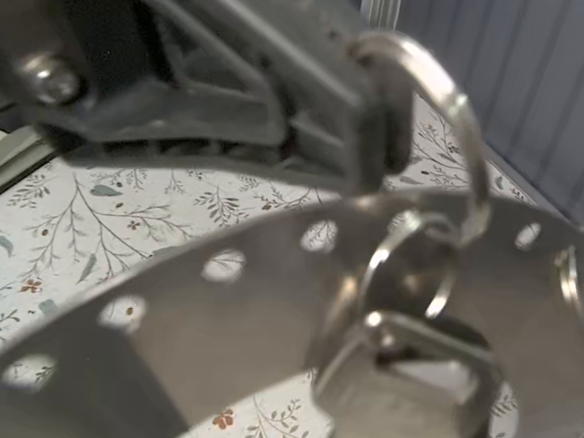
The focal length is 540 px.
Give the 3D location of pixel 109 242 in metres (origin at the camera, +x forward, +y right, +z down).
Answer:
(0.569, -0.173, 0.020)

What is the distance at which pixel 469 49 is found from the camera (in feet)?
2.445

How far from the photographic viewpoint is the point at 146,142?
10.0 centimetres

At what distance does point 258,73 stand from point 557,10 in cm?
65.4

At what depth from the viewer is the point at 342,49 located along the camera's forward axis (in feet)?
0.203

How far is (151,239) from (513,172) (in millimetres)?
458

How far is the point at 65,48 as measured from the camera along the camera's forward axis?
10.4cm

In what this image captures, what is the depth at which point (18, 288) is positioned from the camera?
1.723 ft

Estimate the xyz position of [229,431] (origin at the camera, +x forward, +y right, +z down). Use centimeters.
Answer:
(44.1, -4.3, 15.1)

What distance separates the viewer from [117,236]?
0.573 m

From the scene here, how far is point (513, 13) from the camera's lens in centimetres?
65.5

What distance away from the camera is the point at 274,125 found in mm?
70

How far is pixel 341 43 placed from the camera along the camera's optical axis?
0.203 ft

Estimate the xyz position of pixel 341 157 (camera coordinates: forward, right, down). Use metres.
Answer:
(0.065, 0.006, -0.007)
